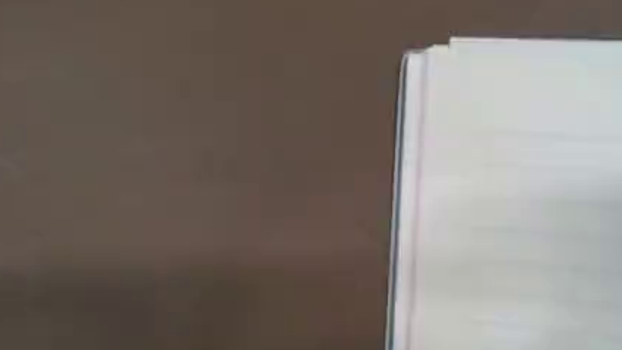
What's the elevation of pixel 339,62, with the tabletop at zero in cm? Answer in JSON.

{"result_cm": 0.0}

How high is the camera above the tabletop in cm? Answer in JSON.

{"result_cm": 15.1}

